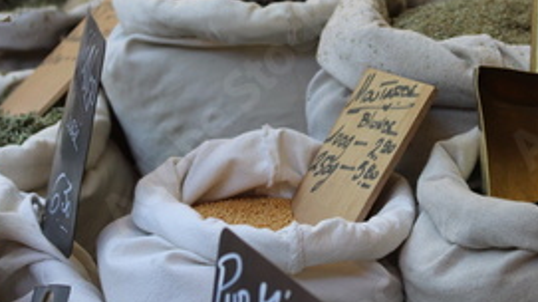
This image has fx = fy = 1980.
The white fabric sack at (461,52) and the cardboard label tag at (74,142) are 0.9ft apart.
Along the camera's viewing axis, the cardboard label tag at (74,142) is 4.4ft out.
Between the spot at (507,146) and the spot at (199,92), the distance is 0.9ft.
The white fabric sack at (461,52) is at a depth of 4.4ft.
